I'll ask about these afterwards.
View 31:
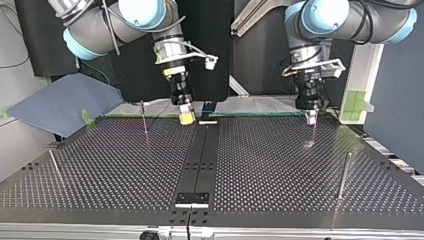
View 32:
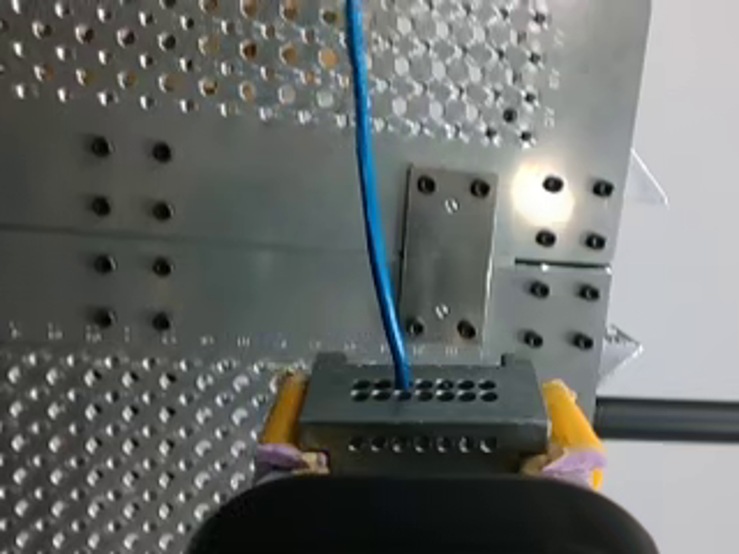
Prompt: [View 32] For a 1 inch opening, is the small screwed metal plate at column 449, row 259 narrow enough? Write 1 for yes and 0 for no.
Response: 0

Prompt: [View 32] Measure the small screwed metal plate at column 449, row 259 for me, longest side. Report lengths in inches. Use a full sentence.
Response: The estimated length of the small screwed metal plate at column 449, row 259 is 3.9 inches.

